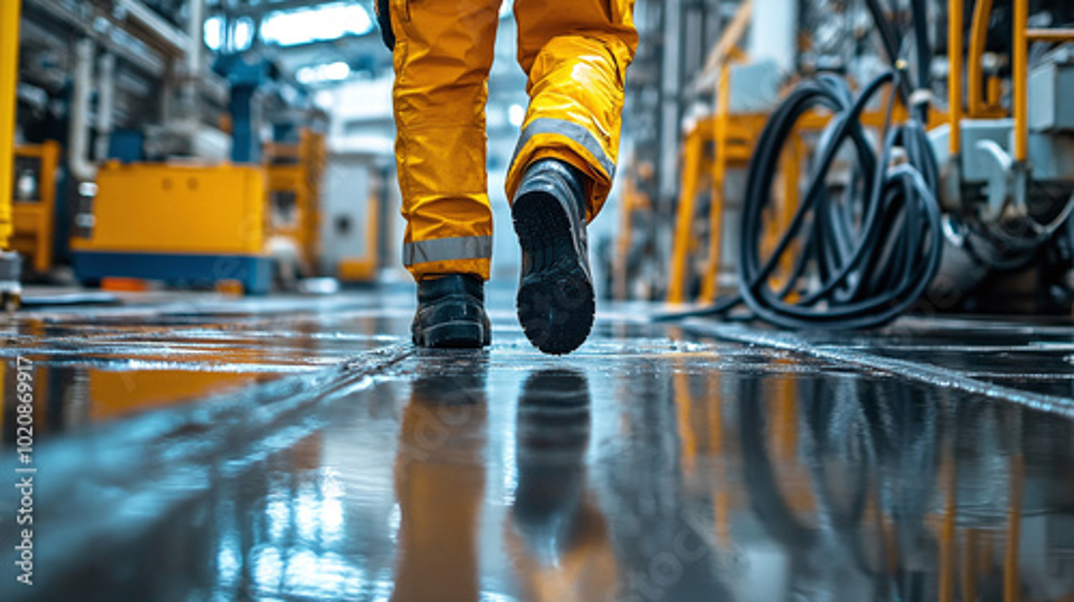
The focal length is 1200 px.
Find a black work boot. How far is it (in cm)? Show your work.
Location: (553, 256)
Edges: (548, 160), (559, 353)
Size in pixels = sqrt((559 - 548)^2 + (353 - 160)^2) = 193 px
Actual size: about 31.8 cm
Distance from the camera = focal length * actual size / size in pixels = 1200 * 31.8 / 193 = 197.7 cm
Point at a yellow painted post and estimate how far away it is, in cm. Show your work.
Location: (718, 188)
Edges: (709, 302), (727, 65)
Size in pixels = sqrt((727 - 709)^2 + (302 - 65)^2) = 238 px
Actual size: about 89.8 cm
Distance from the camera = focal length * actual size / size in pixels = 1200 * 89.8 / 238 = 452.8 cm
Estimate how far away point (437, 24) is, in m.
2.17
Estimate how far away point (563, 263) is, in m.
1.96
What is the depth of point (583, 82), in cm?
206.6
